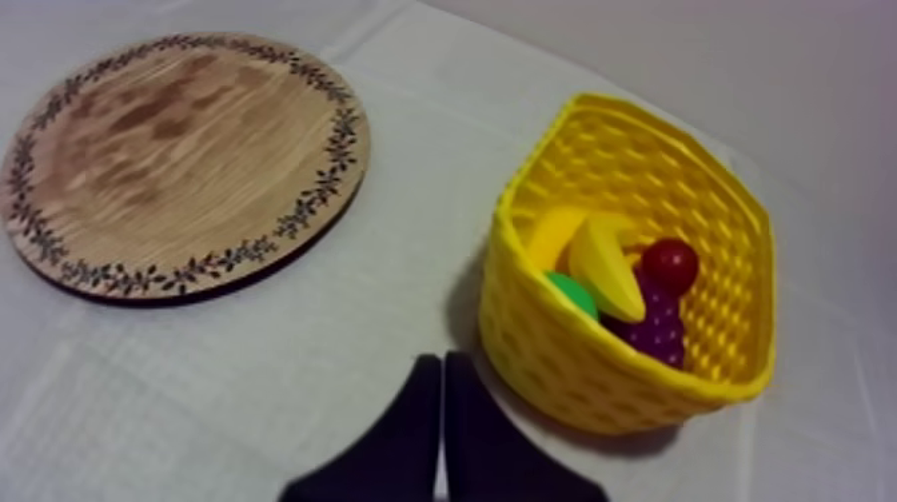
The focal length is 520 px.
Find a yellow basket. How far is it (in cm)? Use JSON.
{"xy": [561, 355], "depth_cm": 23.6}
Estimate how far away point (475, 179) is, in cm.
40.5
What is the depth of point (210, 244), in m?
0.293
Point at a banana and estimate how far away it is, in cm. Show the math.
Location: (604, 271)
Edges: (570, 273), (631, 264)
Size in pixels = sqrt((631 - 570)^2 + (273 - 264)^2) = 62 px
Actual size ≈ 3.9 cm
Depth = focal length * actual size / size in pixels = 520 * 3.9 / 62 = 32.7 cm
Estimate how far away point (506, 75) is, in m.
0.523
